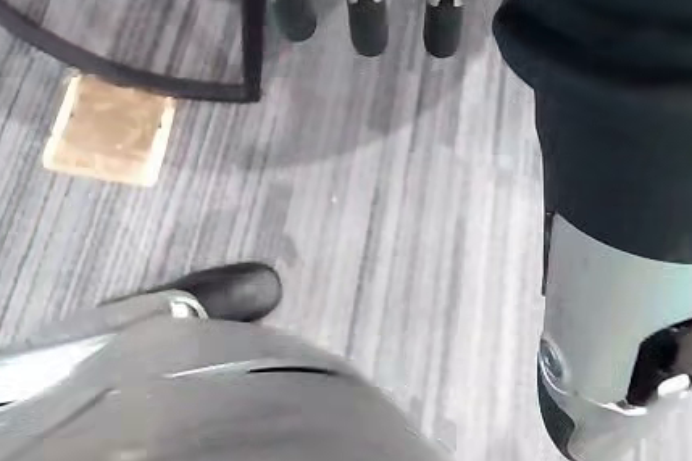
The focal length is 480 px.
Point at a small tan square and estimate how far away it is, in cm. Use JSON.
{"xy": [112, 129], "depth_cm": 48.0}
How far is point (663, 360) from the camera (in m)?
0.08
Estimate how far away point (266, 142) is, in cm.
51.4
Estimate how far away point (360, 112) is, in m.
0.55
